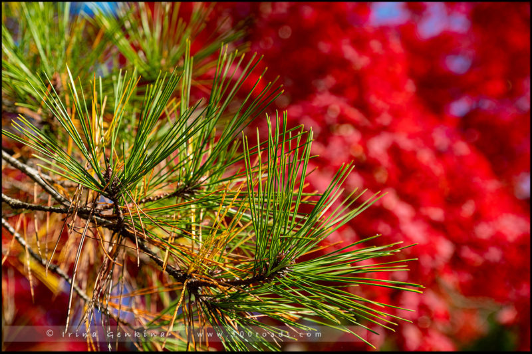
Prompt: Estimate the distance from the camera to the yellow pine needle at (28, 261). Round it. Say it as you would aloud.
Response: thirty-seven centimetres

